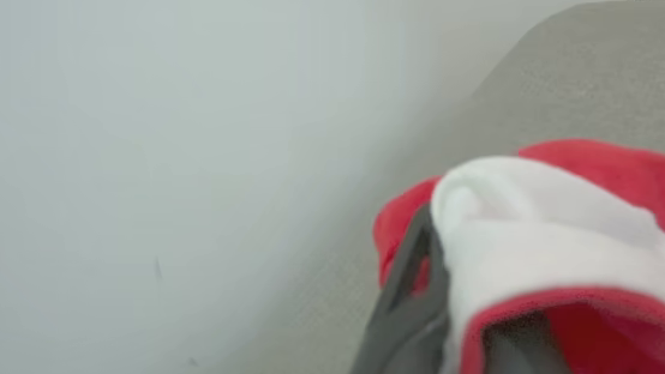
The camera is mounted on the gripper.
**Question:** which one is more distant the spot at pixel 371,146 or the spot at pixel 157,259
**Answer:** the spot at pixel 371,146

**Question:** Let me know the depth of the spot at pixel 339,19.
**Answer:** roughly 0.492m

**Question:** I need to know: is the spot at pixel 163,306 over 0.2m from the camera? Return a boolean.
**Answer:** true

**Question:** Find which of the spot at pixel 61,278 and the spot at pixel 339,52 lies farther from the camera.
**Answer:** the spot at pixel 339,52

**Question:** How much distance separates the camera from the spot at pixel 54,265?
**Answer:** roughly 0.407m

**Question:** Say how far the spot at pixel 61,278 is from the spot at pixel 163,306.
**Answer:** roughly 0.076m

